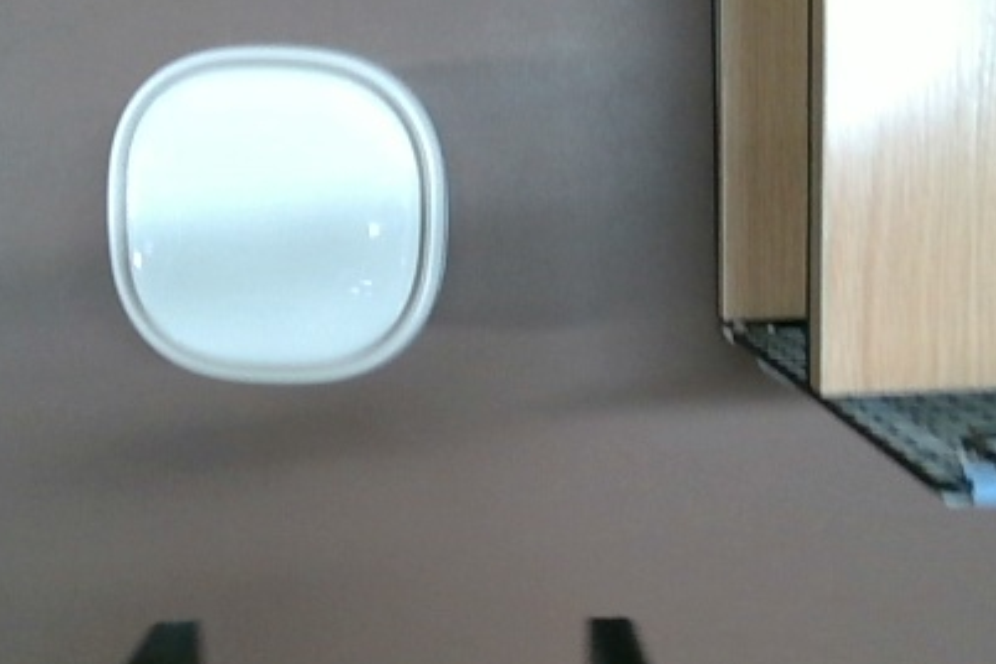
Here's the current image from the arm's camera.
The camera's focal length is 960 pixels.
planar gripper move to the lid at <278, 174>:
6.2 cm to the left, 7.6 cm up
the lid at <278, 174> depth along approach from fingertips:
22.5 cm
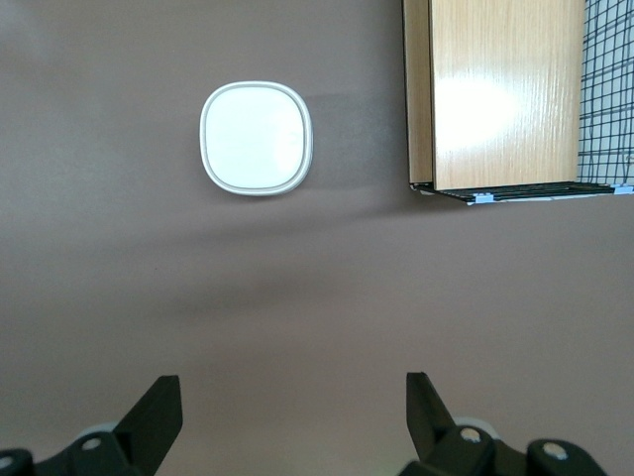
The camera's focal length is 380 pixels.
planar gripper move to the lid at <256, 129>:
6.8 cm to the left, 14.2 cm up
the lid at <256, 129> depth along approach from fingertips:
30.9 cm
